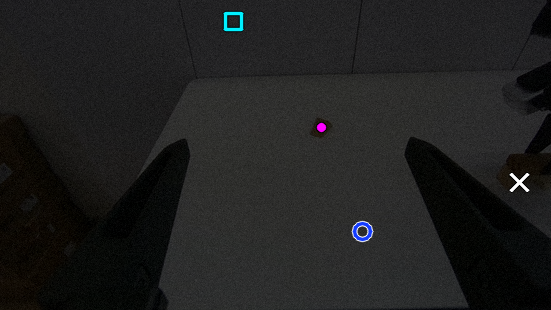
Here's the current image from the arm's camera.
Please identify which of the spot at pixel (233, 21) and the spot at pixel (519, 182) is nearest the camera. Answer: the spot at pixel (519, 182)
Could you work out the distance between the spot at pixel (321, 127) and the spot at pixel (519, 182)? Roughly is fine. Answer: about 31cm
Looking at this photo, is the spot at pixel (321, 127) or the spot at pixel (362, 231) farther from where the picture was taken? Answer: the spot at pixel (321, 127)
